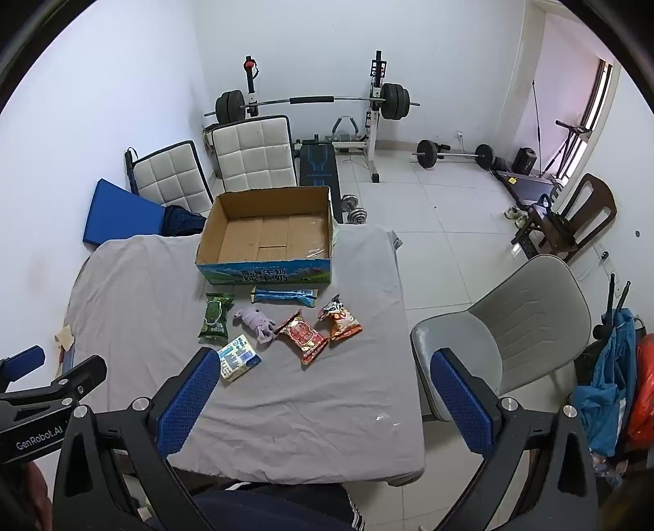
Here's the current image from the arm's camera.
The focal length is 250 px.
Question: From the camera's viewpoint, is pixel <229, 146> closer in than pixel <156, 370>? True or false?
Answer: False

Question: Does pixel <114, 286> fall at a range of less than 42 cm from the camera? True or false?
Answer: False

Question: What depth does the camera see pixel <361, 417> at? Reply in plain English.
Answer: Pixel <361, 417> sits about 44.1 cm away.

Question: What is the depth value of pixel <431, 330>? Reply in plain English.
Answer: Maybe 83.1 cm.

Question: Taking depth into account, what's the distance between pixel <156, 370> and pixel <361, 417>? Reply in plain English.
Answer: Just about 48.1 cm.

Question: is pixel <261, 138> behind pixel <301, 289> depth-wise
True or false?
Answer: True

